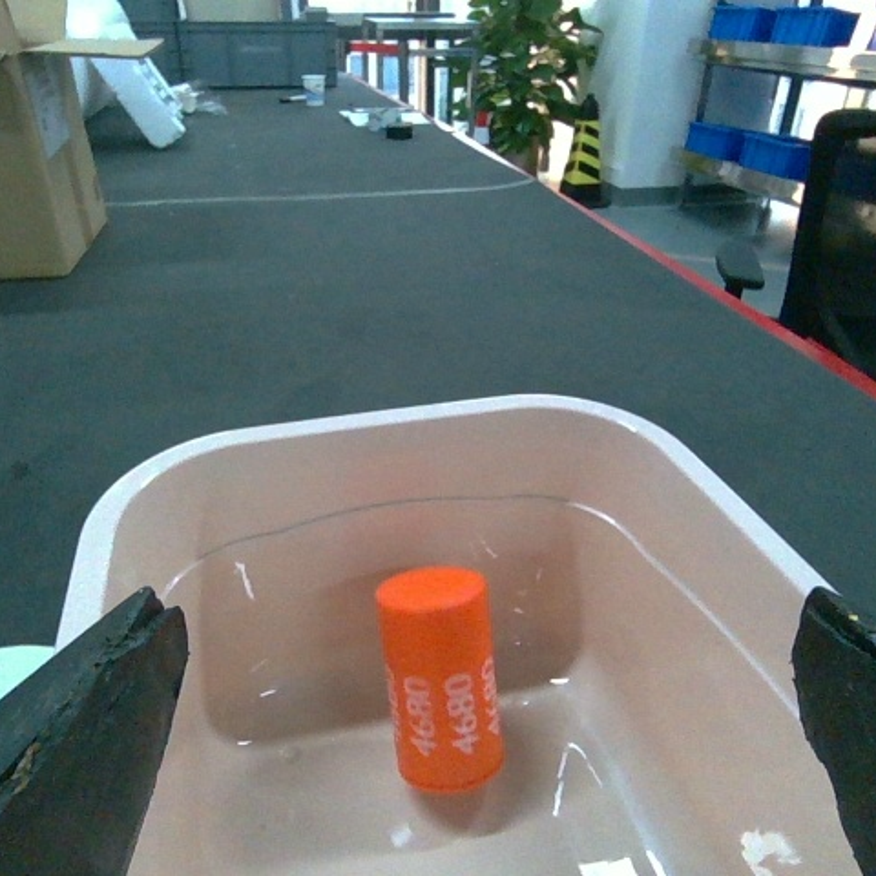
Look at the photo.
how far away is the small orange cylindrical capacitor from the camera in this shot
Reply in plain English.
30.3 cm.
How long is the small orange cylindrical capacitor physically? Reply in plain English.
Looks like 9.6 cm.
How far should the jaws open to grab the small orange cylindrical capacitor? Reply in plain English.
It measures about 4.5 cm.
